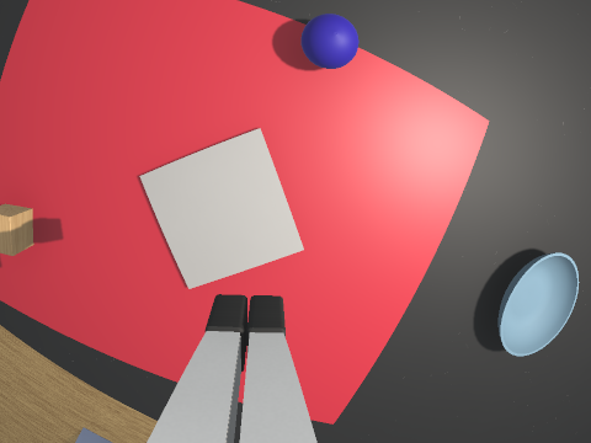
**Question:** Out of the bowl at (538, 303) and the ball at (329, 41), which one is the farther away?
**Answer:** bowl

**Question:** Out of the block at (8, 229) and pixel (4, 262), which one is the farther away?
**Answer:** pixel (4, 262)

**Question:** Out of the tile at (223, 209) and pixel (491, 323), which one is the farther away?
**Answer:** pixel (491, 323)

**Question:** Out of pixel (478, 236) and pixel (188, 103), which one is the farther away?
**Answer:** pixel (478, 236)

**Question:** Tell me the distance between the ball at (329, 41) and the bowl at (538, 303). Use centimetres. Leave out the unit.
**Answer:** 35.9

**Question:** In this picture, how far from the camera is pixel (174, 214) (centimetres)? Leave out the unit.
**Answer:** 27.1

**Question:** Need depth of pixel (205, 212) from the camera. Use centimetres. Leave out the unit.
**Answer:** 27.3

